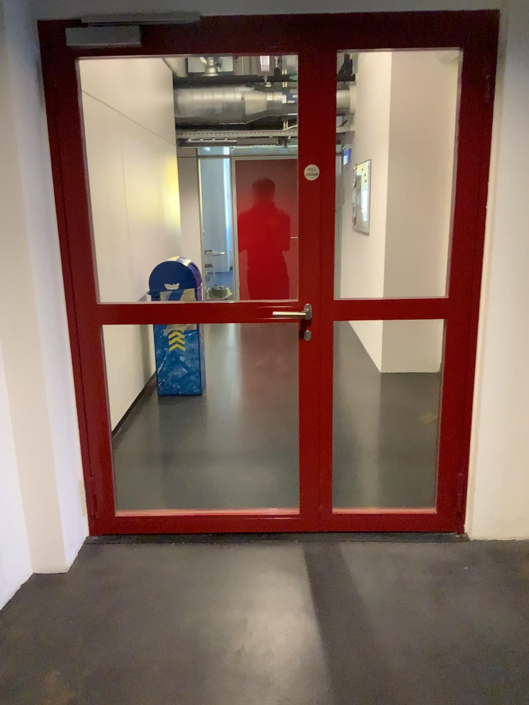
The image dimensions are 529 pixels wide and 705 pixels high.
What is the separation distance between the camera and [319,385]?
8.36 ft

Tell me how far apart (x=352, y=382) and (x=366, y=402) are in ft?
0.99

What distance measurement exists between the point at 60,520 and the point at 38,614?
0.36 metres

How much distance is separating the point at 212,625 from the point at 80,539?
32.6 inches

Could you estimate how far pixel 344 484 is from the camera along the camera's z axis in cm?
321

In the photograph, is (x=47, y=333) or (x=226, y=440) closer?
(x=47, y=333)

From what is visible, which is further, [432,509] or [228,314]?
[432,509]

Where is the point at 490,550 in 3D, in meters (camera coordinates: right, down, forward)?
(0.98, 0.87, 2.56)

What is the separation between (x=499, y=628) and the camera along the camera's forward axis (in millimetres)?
2107

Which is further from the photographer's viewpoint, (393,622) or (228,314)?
(228,314)

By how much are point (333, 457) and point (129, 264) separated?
202 centimetres

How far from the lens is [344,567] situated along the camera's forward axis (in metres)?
2.47

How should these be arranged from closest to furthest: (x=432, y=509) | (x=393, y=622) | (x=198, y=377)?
(x=393, y=622) < (x=432, y=509) < (x=198, y=377)

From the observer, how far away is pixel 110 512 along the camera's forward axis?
2705mm

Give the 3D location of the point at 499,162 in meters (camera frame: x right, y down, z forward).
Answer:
(0.91, -0.73, 2.29)

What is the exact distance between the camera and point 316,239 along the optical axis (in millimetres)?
2404

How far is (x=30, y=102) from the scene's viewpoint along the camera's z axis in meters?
2.19

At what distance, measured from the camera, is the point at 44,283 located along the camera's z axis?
231cm

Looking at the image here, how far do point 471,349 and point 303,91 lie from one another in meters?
1.25

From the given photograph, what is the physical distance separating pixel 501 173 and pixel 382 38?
68 cm

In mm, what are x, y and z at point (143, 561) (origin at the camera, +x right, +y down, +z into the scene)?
(-528, 913, 2537)

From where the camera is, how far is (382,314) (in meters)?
2.53

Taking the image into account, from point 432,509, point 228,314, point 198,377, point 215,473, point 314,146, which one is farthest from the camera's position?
point 198,377
